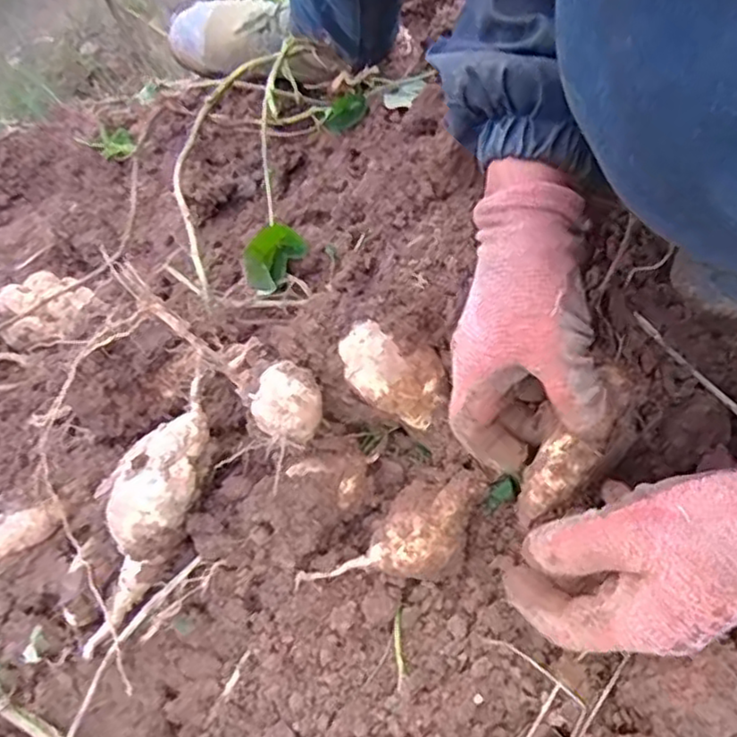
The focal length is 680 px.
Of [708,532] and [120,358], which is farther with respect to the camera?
[120,358]

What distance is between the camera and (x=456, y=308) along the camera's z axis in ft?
1.40

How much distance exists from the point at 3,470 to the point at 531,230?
0.46m

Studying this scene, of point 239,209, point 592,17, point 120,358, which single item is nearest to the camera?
point 592,17

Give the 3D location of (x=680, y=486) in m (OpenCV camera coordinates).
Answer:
(0.126, 0.047, 0.268)

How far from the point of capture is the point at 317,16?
64.4 cm

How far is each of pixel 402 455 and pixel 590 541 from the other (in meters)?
0.18

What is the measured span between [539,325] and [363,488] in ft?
0.54

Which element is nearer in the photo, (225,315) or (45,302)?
(225,315)

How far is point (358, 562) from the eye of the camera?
0.40m

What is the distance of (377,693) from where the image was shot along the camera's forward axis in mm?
380

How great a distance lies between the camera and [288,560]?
0.40m

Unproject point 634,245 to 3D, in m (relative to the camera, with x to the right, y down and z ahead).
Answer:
(0.174, -0.081, 0.435)

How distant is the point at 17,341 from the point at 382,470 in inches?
15.42

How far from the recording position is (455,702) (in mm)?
353

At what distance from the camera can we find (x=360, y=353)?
0.41 metres

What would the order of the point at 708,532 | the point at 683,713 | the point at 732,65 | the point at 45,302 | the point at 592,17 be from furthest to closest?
the point at 45,302 > the point at 683,713 > the point at 708,532 > the point at 592,17 > the point at 732,65

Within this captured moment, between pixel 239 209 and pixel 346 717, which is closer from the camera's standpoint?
pixel 346 717

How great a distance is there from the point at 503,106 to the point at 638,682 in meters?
0.28

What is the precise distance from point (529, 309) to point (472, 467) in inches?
5.18

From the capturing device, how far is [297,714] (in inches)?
15.57

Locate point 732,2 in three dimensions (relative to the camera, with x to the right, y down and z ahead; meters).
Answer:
(0.075, -0.075, 0.134)

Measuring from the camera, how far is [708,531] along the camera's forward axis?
25.3cm
